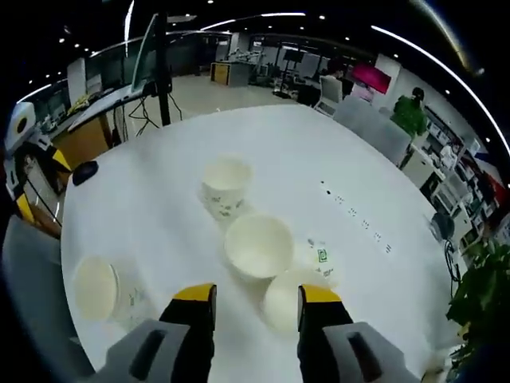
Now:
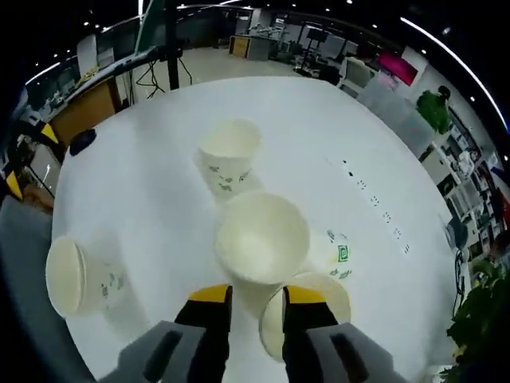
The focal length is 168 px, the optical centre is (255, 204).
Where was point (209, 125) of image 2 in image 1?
[204, 160]
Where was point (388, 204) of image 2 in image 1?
[366, 213]
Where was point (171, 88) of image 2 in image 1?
[163, 123]
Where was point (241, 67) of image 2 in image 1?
[224, 94]
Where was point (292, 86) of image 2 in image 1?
[273, 115]
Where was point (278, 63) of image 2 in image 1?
[258, 87]
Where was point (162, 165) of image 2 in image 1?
[167, 197]
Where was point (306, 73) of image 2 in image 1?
[285, 95]
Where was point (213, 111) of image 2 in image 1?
[206, 146]
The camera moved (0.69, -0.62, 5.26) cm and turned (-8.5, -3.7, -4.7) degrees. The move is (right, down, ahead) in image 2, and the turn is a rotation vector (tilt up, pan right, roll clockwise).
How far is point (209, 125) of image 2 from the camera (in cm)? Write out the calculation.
Same point in image 1: (204, 160)
Lens distortion: too large to triangulate
Estimated depth ≈ 30.2 cm
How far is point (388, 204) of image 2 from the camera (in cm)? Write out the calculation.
Same point in image 1: (366, 213)
Lens distortion: too large to triangulate
Estimated depth ≈ 28.1 cm
